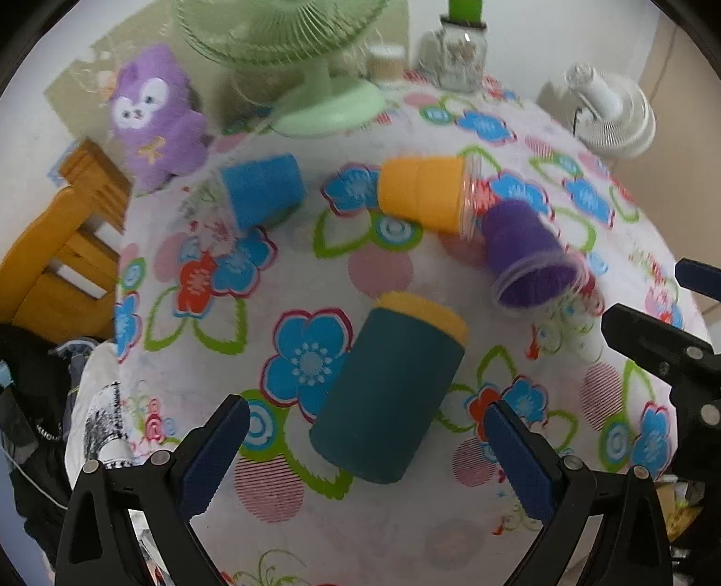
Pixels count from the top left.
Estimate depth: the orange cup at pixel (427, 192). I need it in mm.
It's 209mm away.
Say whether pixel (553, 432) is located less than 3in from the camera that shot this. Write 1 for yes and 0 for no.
0
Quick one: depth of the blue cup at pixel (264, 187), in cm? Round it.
Looks like 24cm.
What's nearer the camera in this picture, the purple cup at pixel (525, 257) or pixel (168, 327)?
The nearer one is the purple cup at pixel (525, 257).
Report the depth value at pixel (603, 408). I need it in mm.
Depth: 167mm.
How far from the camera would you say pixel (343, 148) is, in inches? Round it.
Roughly 13in from the viewpoint.
